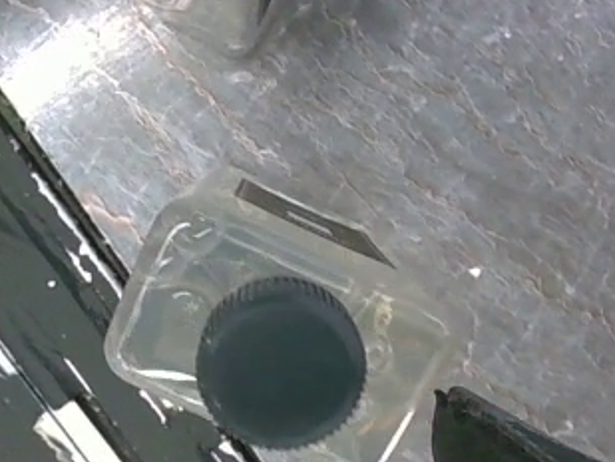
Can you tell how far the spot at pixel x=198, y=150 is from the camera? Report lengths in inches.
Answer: 12.8 in.
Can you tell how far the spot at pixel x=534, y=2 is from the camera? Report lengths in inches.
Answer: 12.8 in.
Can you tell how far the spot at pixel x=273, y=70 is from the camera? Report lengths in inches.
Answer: 12.7 in.
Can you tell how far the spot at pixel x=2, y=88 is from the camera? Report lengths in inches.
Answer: 12.5 in.
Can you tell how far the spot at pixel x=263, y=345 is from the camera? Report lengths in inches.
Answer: 6.0 in.
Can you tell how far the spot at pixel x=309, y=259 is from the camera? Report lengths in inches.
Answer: 7.0 in.
